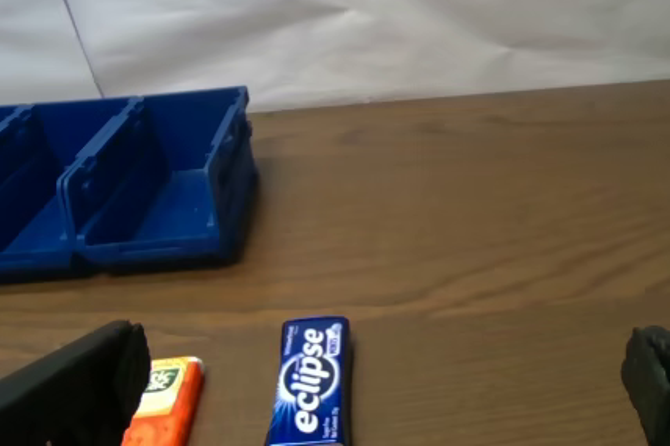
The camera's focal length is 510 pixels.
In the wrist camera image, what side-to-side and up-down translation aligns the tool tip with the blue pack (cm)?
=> left: 4.2 cm / down: 13.8 cm
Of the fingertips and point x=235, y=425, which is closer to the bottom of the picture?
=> point x=235, y=425
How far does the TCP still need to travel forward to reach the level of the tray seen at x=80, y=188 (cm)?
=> 22.6 cm
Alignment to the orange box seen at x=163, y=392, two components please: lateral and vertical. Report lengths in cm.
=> left: 12.0 cm / down: 15.2 cm
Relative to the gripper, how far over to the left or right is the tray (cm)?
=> left: 21.9 cm
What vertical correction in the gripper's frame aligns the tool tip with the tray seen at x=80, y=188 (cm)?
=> down: 10.5 cm
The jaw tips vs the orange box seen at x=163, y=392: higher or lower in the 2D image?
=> higher
